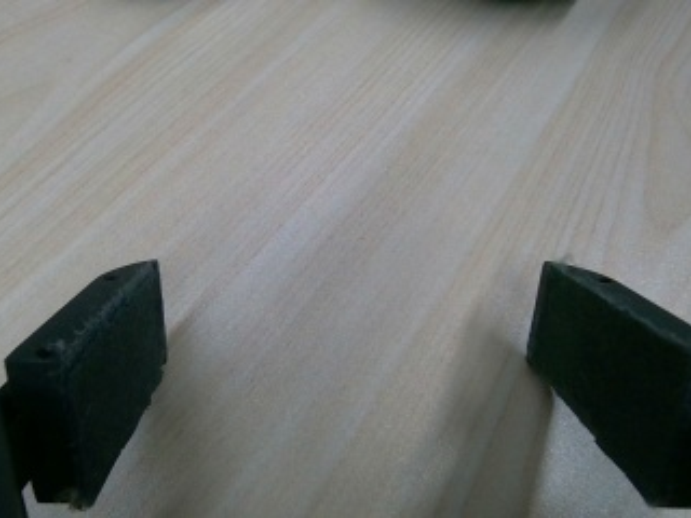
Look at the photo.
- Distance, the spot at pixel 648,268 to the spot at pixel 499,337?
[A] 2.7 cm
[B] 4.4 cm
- B
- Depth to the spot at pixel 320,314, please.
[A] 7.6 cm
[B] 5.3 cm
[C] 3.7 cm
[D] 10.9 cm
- D
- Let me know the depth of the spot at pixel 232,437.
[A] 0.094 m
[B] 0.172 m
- A
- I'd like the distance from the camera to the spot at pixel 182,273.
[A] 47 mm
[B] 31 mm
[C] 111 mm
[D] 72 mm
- C
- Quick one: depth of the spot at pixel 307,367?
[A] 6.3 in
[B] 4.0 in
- B
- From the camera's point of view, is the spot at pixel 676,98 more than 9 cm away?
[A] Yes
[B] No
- A
